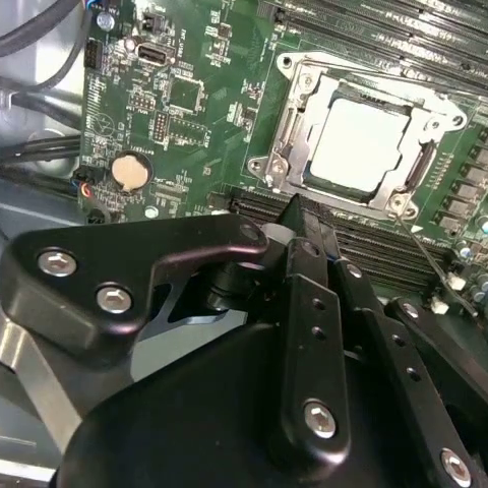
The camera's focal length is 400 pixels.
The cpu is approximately 4.5 centimetres in width.
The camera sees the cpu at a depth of 21.2 centimetres.
